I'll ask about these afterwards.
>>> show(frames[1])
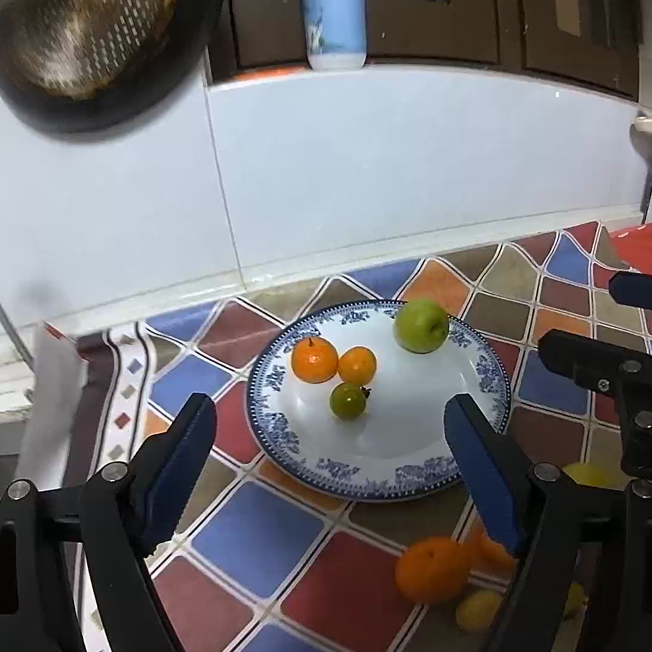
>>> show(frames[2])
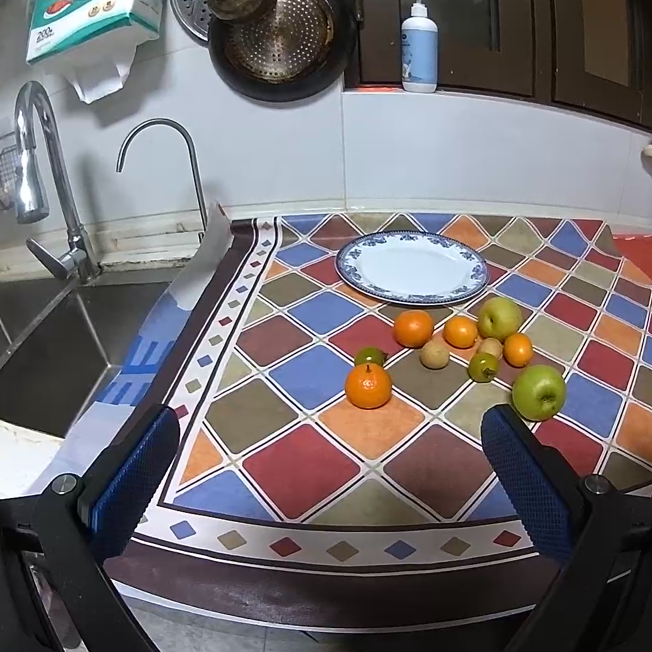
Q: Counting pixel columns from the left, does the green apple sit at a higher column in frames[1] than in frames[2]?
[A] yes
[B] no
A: [B]
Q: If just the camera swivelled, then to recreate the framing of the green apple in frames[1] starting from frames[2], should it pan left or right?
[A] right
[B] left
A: [A]
